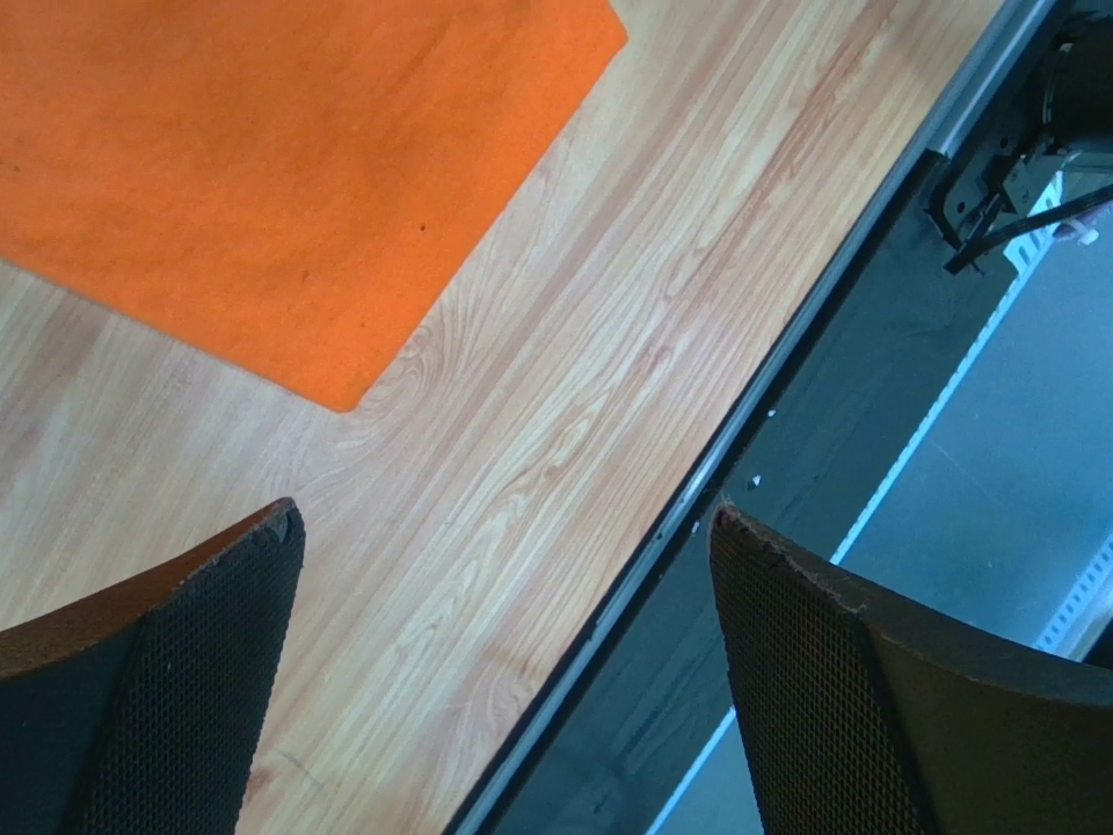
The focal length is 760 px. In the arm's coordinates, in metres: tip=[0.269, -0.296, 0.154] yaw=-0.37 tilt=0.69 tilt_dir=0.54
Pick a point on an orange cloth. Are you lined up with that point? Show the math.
Orange cloth: pixel (241, 160)
Spot straight below the gripper: (328, 356)
Gap right in the picture ≈ -0.023 m
Gap up in the picture ≈ 0.066 m
Picture right, in the arm's axes = (cos(yaw), sin(yaw)) = (cos(-0.37), sin(-0.37)) = (0.932, -0.362)
Picture up, in the arm's axes = (-sin(yaw), cos(yaw)) = (0.362, 0.932)
Move = gap right · picture right + gap up · picture up = -0.023 · (0.932, -0.362) + 0.066 · (0.362, 0.932) = (0.002, 0.070) m
Goal = tip + move = (0.269, -0.296) + (0.002, 0.070) = (0.271, -0.226) m
Distance to move = √(0.002² + 0.070²) = 0.070 m
Lined up (within 0.02 m)? 0.070 ≥ 0.02, so no
